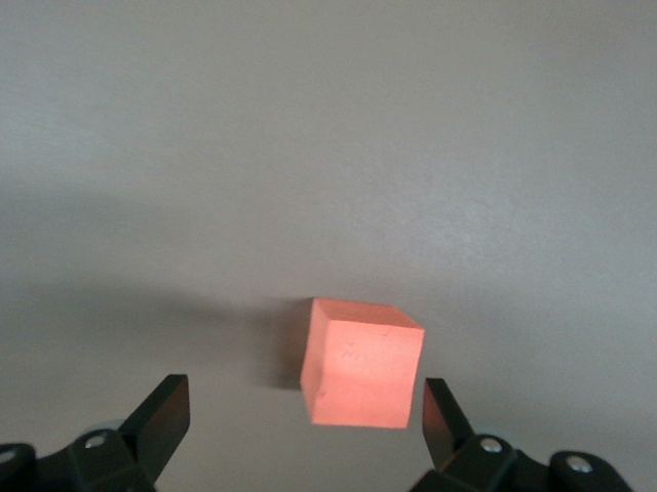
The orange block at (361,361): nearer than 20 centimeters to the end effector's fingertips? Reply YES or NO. YES
